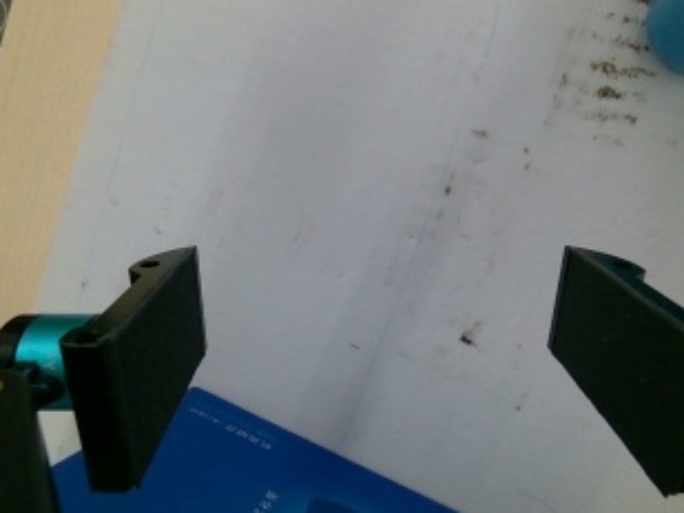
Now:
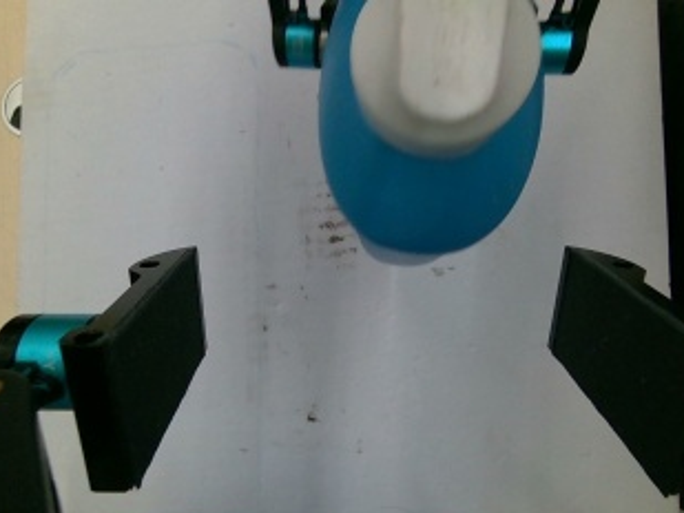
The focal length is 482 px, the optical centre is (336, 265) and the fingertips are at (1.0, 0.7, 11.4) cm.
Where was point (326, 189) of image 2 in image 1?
[627, 13]
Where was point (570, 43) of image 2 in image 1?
out of view
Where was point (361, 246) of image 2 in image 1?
[647, 116]
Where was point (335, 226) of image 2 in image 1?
[616, 73]
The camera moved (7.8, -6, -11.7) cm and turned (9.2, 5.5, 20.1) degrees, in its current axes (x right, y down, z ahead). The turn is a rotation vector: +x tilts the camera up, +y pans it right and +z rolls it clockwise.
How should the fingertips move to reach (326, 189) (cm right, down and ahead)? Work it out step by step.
Match in image 1: (627, 13)
Lens distortion: small
Without the rotation = (627, 13) rotated by (-9.2, -5.5, -20.1) degrees = (471, 46)
Disparity in x = 471 - 326 = 145 px
Pixels from centre = 471 - 336 = 135 px
Depth = (focal length * move right - pixels from centre * move ahead) / disparity = (482 * 7.8 - 135 * (-11.7)) / 145 = (3759.6 - (-1579.5)) / 145 = 5339.1 / 145 = 36.8 cm
Right of the camera = (x - centre x) * depth / focal length = (326 - 336) * 36.8 / 482 = -0.8 cm
Down from the camera = (y - centre y) * depth / focal length = (189 - 265) * 36.8 / 482 = -5.8 cm
From the fingertips = (right, down, depth) - fingertips = (-0.8, -5.8, 36.8) - (1.0, 0.7, 11.4) = (-1.8, -6.5, 25.4) cm
Would closing now pinch that exact spot? no
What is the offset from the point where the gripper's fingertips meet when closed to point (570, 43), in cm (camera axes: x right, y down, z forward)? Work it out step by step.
Match in image 1: out of view, so can't triangulate
Estimated depth ≈ 13.9 cm
Right of the camera = (x - centre x) * depth / focal length = (570 - 336) * 13.9 / 482 = 6.7 cm
Down from the camera = (y - centre y) * depth / focal length = (43 - 265) * 13.9 / 482 = -6.4 cm
From the fingertips = (right, down, depth) - fingertips = (6.7, -6.4, 13.9) - (1.0, 0.7, 11.4) = (5.7, -7.1, 2.5) cm
Would closing now pinch that exact spot? no
